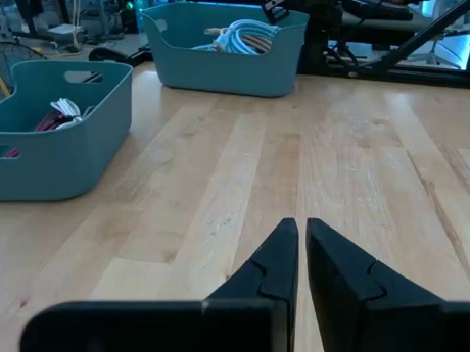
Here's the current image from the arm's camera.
### How much farther forward along the tool axis is the small teal bin at (56, 168) than the fingertips?
(A) 68 centimeters
(B) 18 centimeters
(C) 9 centimeters
(D) 35 centimeters
(B)

### To grab the small teal bin at (56, 168), do I steer left or right?
(A) right
(B) left
(B)

